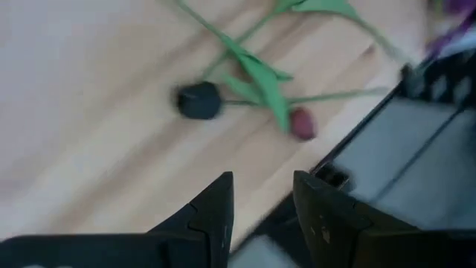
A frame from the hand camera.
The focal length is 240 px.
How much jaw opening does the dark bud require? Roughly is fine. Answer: 4 cm
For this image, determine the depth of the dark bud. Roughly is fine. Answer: 21 cm
